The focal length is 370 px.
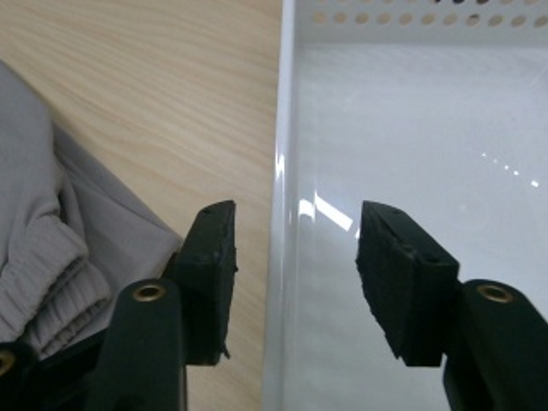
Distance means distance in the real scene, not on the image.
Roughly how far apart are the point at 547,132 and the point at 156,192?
24.2cm

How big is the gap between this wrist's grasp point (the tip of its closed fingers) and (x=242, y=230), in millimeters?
99

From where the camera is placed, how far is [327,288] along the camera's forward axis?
0.195 metres

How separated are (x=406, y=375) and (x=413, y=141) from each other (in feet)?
0.446

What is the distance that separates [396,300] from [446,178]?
0.540 ft

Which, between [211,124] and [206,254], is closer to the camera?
[206,254]

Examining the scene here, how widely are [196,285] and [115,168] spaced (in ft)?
0.589

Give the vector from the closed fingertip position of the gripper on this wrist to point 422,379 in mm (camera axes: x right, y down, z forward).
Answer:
(63, 72, 61)

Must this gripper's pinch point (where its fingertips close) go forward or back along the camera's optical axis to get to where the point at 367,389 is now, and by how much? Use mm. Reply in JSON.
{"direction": "forward", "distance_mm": 60}

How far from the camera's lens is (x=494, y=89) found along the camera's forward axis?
24.8 centimetres

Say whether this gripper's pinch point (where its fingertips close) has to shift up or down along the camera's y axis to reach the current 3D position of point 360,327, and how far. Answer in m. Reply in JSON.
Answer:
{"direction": "down", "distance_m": 0.052}

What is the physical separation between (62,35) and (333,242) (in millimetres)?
260

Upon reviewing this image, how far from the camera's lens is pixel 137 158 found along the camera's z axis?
23.1 centimetres

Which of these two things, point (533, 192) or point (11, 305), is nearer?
point (11, 305)

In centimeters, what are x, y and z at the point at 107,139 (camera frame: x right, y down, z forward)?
(-10.8, -4.3, 23.7)

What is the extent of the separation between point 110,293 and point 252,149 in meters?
0.117

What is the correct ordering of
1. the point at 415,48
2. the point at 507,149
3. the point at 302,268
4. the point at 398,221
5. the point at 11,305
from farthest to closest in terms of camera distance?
1. the point at 415,48
2. the point at 507,149
3. the point at 302,268
4. the point at 11,305
5. the point at 398,221

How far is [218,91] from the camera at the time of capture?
0.256m

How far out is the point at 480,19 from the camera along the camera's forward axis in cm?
24.9

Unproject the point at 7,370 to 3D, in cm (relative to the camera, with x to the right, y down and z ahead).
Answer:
(-4.0, 2.5, 5.4)

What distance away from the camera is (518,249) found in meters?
0.202

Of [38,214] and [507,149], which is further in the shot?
[507,149]

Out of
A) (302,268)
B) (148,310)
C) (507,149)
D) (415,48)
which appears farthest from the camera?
(415,48)

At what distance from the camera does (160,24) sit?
0.286 metres

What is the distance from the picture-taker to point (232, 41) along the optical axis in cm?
27.8

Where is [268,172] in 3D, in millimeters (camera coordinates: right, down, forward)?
(-4, -20, 227)

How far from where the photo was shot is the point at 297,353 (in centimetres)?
18.1
